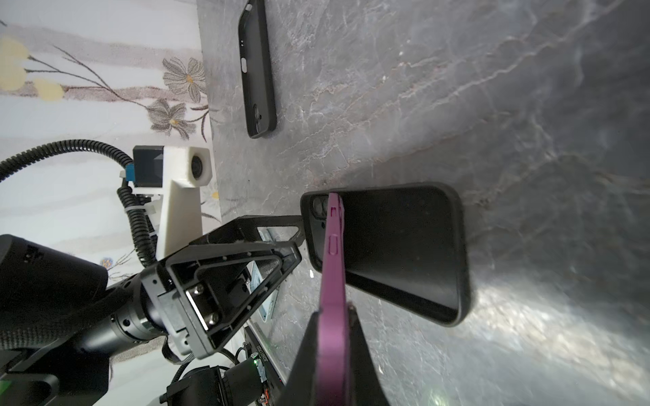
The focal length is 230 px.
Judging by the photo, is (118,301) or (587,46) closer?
(587,46)

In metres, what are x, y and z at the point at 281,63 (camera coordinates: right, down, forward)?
(-0.057, -0.135, 0.251)

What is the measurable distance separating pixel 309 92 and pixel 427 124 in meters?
0.126

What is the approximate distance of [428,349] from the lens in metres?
0.146

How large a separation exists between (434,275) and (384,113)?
98mm

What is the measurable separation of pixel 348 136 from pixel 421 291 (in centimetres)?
11.4

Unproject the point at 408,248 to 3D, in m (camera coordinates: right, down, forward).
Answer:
(0.046, 0.031, 0.142)

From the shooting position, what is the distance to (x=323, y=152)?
208mm

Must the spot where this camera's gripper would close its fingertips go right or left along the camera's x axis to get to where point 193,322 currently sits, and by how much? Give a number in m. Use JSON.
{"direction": "left", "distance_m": 0.091}

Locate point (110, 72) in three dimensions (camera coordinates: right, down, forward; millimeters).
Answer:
(-490, -251, 503)

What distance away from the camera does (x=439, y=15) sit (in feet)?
0.380

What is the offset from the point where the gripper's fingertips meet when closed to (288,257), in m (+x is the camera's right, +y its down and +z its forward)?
(-0.031, -0.008, 0.069)

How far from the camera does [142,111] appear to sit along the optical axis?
1.775 ft

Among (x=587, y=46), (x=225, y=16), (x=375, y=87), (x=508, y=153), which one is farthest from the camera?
(x=225, y=16)

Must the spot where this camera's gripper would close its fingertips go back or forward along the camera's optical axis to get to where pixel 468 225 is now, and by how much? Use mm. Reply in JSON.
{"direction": "forward", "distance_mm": 23}

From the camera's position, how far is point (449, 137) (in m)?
0.120

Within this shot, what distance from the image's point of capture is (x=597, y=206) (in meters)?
0.082

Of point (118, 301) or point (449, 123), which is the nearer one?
point (449, 123)

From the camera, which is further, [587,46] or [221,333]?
[221,333]

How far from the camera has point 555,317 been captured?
0.311 ft

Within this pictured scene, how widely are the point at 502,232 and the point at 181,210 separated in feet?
0.736

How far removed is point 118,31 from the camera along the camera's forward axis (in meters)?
0.503

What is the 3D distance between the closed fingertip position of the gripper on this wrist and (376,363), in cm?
12.7

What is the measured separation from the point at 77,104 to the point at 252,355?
60.2 centimetres

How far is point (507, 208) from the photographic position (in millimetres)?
103

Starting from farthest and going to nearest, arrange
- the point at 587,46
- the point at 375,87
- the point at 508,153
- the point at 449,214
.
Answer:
1. the point at 375,87
2. the point at 449,214
3. the point at 508,153
4. the point at 587,46

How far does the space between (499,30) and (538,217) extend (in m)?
0.076
